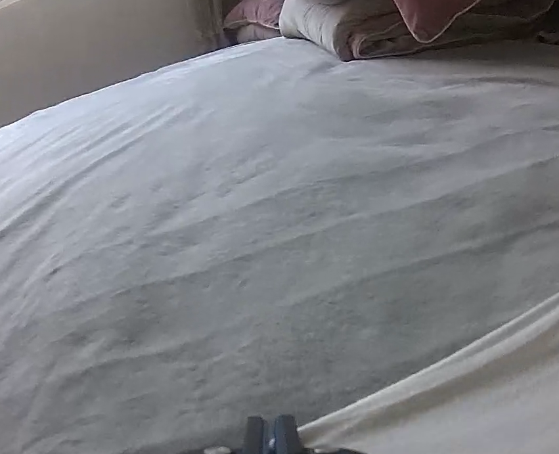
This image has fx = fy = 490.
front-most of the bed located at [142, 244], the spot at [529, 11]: bed located at [142, 244]
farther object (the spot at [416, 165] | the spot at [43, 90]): spot at [43, 90]
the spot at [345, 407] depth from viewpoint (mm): 158
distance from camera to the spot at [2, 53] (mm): 1879
